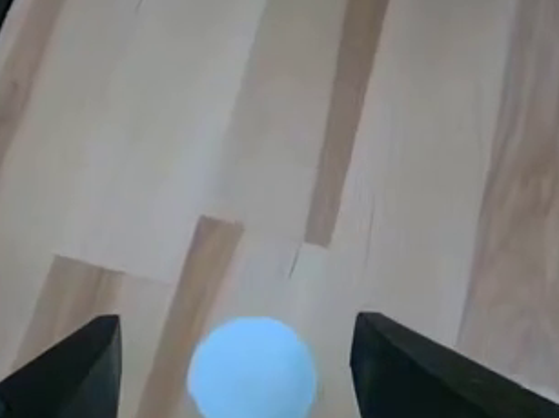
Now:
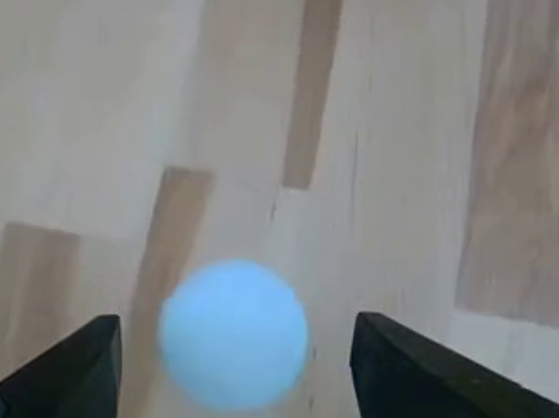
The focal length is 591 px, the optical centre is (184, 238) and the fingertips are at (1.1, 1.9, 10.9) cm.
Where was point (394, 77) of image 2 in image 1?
[412, 146]
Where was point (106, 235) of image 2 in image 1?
[142, 274]
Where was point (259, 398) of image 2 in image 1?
out of view
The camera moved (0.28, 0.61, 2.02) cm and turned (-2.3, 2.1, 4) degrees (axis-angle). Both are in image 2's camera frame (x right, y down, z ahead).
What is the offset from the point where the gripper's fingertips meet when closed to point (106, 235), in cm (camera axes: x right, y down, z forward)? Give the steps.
Same point in image 1: (142, 274)
Lens distortion: small
With the camera's turn undone = (142, 274) rotated by (2.3, -2.1, -4) degrees = (122, 254)
Parallax in y = 254 - 235 = 19 px
Pixels from centre = 254 - 238 = 16 px
Depth = (focal length · move down - pixels from centre · move ahead) / parallax = (591 · 0.61 - 16 · 2.02) / 19 = (360.51 - 32.32) / 19 = 328.19 / 19 = 17.3 cm
Right of the camera = (x - centre x) · depth / focal length = (106 - 184) · 17.3 / 591 = -2.3 cm
Down from the camera = (y - centre y) · depth / focal length = (235 - 238) · 17.3 / 591 = -0.1 cm
Offset = (right, down, depth) - fingertips = (-2.3, -0.1, 17.3) - (1.1, 1.9, 10.9) = (-3.4, -2.0, 6.4) cm
Between the fingers? no
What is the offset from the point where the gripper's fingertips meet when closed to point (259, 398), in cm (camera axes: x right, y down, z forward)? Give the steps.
Same point in image 1: out of view, so can't triangulate
Estimated depth ≈ 10.0 cm
Right of the camera = (x - centre x) · depth / focal length = (259 - 184) · 10.0 / 591 = 1.3 cm
Down from the camera = (y - centre y) · depth / focal length = (398 - 238) · 10.0 / 591 = 2.7 cm
Offset = (right, down, depth) - fingertips = (1.3, 2.7, 10.0) - (1.1, 1.9, 10.9) = (0.2, 0.8, -0.9) cm
Between the fingers? yes
